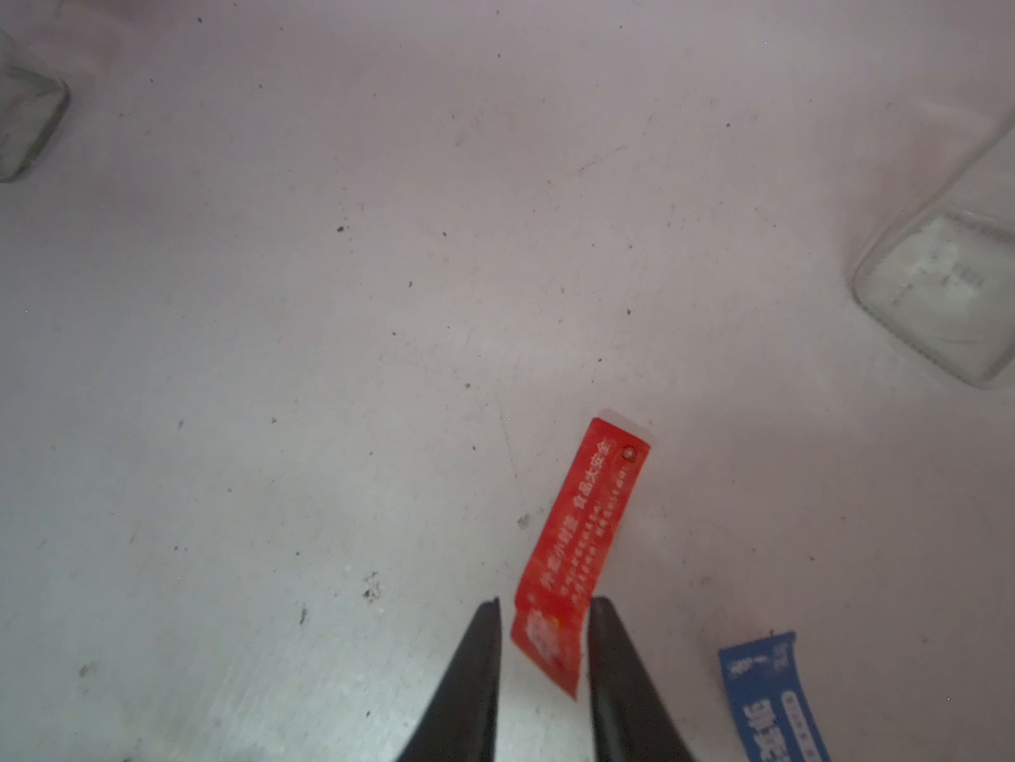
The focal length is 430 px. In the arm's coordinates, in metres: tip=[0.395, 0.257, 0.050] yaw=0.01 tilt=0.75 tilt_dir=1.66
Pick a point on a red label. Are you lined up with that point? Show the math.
Red label: pixel (581, 527)
Going straight down, the gripper lands at: (558, 594)
Offset right in the picture: about 0.007 m
Offset up in the picture: about 0.018 m
Picture right, in the arm's axes = (cos(yaw), sin(yaw)) = (cos(0.01), sin(0.01)) = (1.000, 0.010)
Picture up, in the arm's axes = (-sin(yaw), cos(yaw)) = (-0.010, 1.000)
Move = offset right * picture right + offset up * picture up = 0.007 * (1.000, 0.010) + 0.018 * (-0.010, 1.000) = (0.007, 0.018) m
Goal = tip + move = (0.395, 0.257) + (0.007, 0.018) = (0.402, 0.275) m
Distance to move = sqrt(0.007^2 + 0.018^2) = 0.019 m
Lined up (within 0.02 m)? 0.019 < 0.02, so yes
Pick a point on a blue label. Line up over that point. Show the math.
Blue label: pixel (770, 698)
Going straight down, the gripper lands at: (558, 594)
Offset right in the picture: about 0.060 m
Offset up in the picture: about -0.025 m
Picture right, in the arm's axes = (cos(yaw), sin(yaw)) = (cos(0.01), sin(0.01)) = (1.000, 0.010)
Picture up, in the arm's axes = (-sin(yaw), cos(yaw)) = (-0.010, 1.000)
Move = offset right * picture right + offset up * picture up = 0.060 * (1.000, 0.010) + (-0.025) * (-0.010, 1.000) = (0.060, -0.024) m
Goal = tip + move = (0.395, 0.257) + (0.060, -0.024) = (0.455, 0.233) m
Distance to move = sqrt(0.060^2 + (-0.024)^2) = 0.065 m
Lined up before the move (within 0.02 m)? 0.065 >= 0.02, so no
